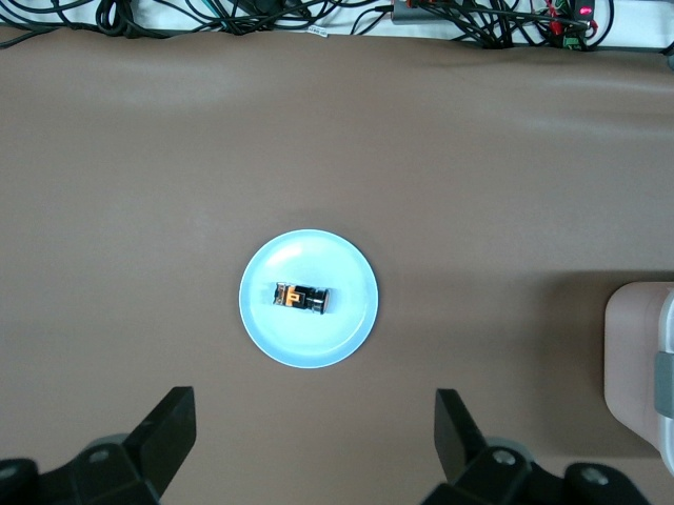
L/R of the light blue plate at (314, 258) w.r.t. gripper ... Left
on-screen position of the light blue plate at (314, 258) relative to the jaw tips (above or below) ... Above
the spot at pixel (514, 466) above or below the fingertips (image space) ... Below
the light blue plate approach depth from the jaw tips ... 396 mm
